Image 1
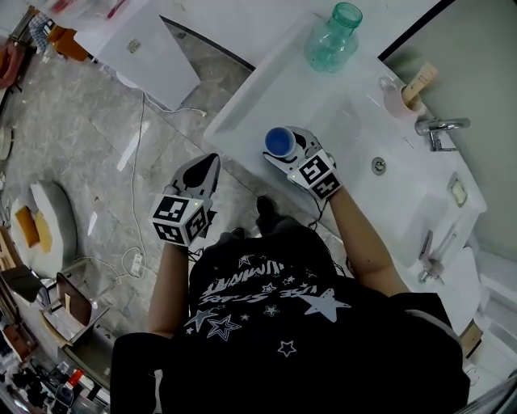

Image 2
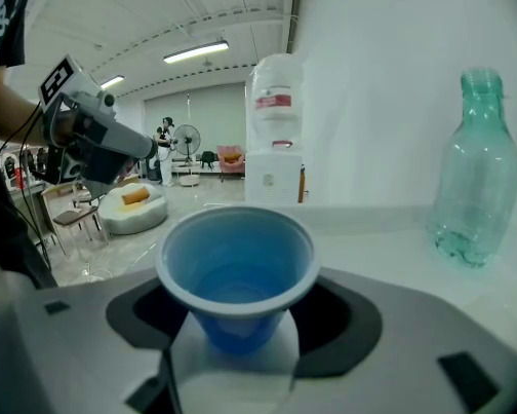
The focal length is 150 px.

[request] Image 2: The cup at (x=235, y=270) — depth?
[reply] 0.3 ft
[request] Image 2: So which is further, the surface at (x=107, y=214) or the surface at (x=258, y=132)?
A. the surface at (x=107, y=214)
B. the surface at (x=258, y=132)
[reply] A
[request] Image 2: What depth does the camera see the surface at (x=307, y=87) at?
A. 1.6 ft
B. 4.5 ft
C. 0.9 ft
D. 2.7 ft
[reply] B
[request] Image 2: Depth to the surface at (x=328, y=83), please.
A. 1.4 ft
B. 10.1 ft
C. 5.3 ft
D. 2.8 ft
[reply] D
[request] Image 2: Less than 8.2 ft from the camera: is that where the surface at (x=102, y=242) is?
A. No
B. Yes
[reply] B
